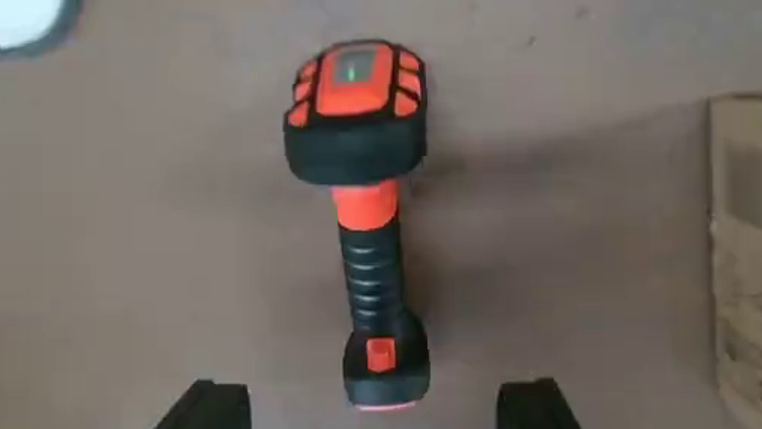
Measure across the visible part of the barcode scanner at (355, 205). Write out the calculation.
Real span ≈ 20.0 cm
Edge pixels: (354, 41), (358, 407)
Span in the image = √((358 - 354)² + (407 - 41)²) = 366 px
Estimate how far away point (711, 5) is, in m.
0.332
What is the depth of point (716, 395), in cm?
38.4
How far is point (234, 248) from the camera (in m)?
0.368
